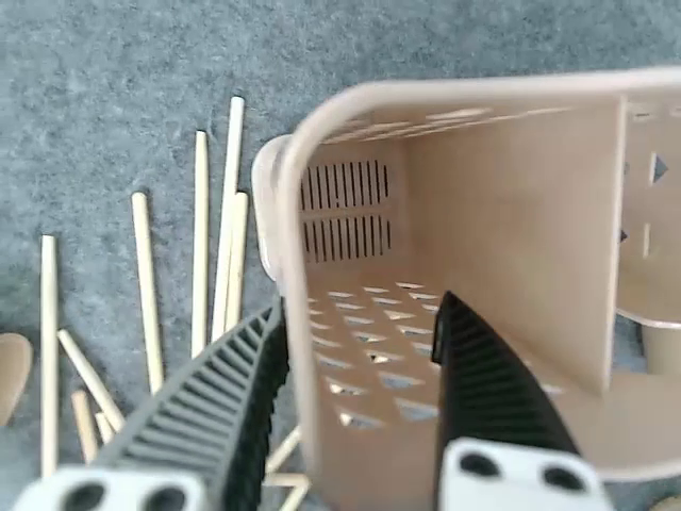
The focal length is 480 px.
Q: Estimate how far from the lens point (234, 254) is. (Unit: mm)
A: about 221 mm
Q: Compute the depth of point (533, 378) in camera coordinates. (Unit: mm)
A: about 103 mm
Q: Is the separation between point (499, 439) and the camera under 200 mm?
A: yes
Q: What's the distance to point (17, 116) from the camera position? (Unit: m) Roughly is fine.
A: about 0.21 m
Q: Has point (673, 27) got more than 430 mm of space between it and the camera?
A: no
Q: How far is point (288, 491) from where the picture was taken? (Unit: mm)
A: about 234 mm
